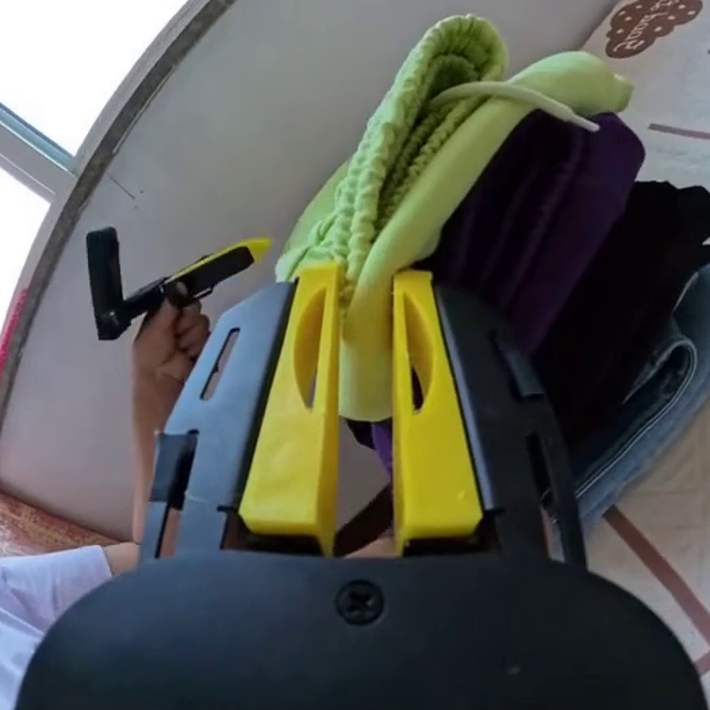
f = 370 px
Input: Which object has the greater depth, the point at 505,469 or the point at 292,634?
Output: The point at 505,469.
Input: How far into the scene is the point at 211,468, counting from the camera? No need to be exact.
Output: About 3 inches.
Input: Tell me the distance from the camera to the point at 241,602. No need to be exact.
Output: About 2 inches.
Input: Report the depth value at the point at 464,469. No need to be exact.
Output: About 3 inches.
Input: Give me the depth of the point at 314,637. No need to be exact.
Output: About 2 inches.
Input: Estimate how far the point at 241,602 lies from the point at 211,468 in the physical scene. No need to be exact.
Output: About 1 inch.
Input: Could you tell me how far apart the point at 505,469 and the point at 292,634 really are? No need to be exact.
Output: About 2 inches.
